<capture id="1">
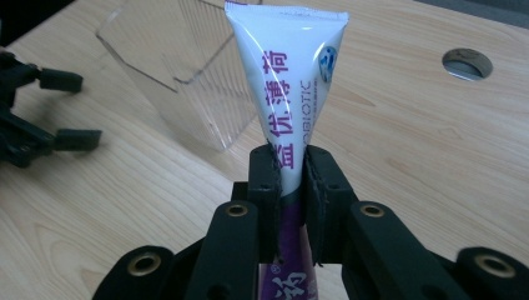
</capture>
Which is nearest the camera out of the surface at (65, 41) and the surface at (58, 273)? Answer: In the comparison between the surface at (65, 41) and the surface at (58, 273), the closer to the camera is the surface at (58, 273).
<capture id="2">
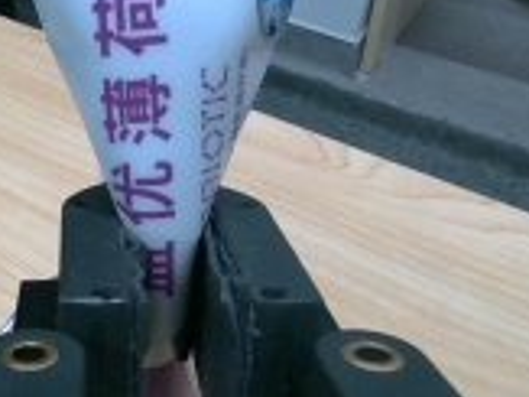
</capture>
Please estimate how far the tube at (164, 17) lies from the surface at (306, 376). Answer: The distance separating the tube at (164, 17) and the surface at (306, 376) is roughly 0.040 m.
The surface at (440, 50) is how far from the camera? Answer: Measured from the camera, the surface at (440, 50) is 1.593 m away.
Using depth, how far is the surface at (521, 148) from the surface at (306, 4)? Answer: The surface at (521, 148) and the surface at (306, 4) are 0.478 m apart.
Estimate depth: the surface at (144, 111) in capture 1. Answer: The surface at (144, 111) in capture 1 lies at roughly 0.314 m from the camera.
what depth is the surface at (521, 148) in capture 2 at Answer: The depth at the surface at (521, 148) in capture 2 is 1.392 m.
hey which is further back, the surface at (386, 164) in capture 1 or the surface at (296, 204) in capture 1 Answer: Seen from the camera, of the surface at (386, 164) in capture 1 and the surface at (296, 204) in capture 1 the further one is the surface at (386, 164) in capture 1.
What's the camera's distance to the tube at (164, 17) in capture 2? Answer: In camera coordinates, the tube at (164, 17) in capture 2 has a depth of 0.072 m.
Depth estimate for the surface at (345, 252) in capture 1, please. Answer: The distance from the camera to the surface at (345, 252) in capture 1 is 0.077 m.
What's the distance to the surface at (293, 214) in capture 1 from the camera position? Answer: The z-distance from the camera to the surface at (293, 214) in capture 1 is 0.092 m.
